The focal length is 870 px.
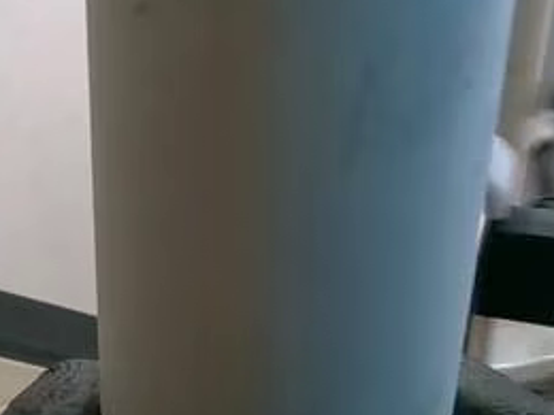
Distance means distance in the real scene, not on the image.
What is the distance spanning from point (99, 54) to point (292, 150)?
17 mm

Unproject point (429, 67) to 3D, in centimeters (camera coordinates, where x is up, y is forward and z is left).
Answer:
(0.9, 6.0, -1.0)

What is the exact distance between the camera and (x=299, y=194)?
59 millimetres

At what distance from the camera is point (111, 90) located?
63 mm

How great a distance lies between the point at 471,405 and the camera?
0.250ft

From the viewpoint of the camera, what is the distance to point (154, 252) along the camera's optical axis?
0.062 metres

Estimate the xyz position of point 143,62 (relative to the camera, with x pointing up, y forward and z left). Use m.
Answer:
(0.010, 0.060, 0.009)

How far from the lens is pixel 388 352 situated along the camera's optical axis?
64 millimetres

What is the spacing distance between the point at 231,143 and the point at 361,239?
0.011 meters

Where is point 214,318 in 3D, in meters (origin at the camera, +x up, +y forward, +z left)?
(-0.008, 0.061, 0.005)

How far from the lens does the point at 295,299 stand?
0.198 ft

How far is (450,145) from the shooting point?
6.3 cm

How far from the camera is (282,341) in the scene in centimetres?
6.1

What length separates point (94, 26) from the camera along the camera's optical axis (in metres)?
0.064
